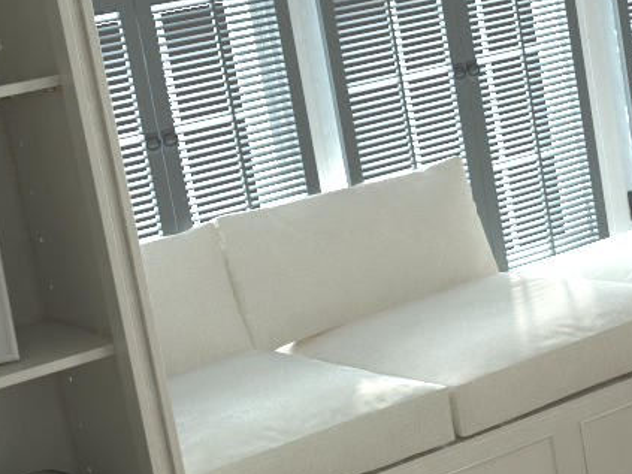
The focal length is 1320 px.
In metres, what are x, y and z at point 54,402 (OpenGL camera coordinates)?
(-0.45, -0.29, -2.27)

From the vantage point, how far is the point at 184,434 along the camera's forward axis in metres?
2.64

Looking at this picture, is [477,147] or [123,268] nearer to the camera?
[123,268]

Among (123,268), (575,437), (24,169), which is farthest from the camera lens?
(575,437)

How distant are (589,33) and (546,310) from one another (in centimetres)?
122

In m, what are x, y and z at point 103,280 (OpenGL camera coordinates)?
(-0.31, -0.06, -1.94)

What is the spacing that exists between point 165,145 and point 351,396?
0.87m

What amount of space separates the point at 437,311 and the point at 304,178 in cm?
49

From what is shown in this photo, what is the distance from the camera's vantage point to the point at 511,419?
2.92m

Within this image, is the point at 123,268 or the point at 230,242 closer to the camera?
the point at 123,268

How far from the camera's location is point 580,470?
3003 millimetres

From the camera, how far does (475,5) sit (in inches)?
148

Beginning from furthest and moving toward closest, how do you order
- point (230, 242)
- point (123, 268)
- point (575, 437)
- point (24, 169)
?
1. point (230, 242)
2. point (575, 437)
3. point (24, 169)
4. point (123, 268)

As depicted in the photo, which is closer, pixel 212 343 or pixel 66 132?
pixel 66 132

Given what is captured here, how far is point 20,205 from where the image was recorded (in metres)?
2.22

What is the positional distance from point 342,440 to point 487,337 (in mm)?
525

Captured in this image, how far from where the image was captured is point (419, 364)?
2.96 meters

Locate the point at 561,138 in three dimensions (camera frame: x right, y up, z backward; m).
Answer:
(0.70, 0.28, -3.94)

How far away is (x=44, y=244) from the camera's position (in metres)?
2.18

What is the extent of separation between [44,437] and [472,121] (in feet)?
6.15

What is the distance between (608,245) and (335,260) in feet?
2.82

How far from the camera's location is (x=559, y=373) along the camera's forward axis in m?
2.95

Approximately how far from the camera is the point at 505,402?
9.40 feet
